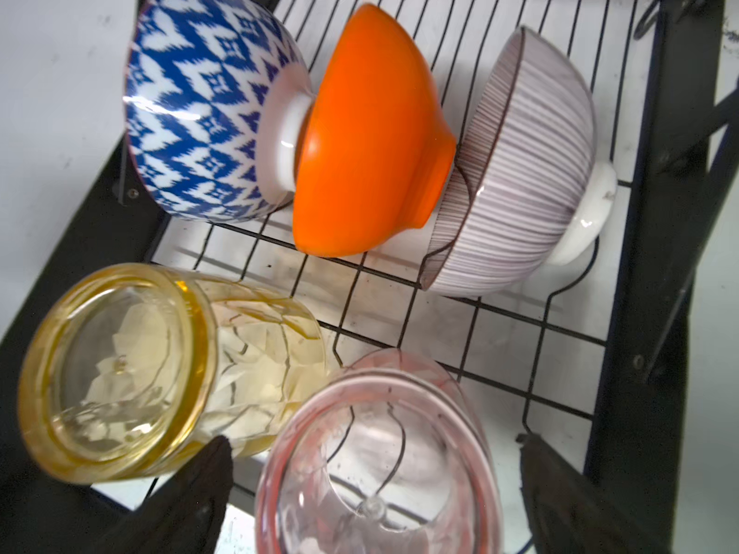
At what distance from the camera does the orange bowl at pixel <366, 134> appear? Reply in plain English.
I'd say 11.3 cm.
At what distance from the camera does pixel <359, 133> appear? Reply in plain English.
I'd say 11.2 cm.
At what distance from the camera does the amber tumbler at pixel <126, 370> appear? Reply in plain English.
I'd say 9.9 cm.
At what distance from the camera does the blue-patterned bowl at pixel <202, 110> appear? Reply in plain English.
I'd say 12.7 cm.
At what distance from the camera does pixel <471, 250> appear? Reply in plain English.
I'd say 11.0 cm.
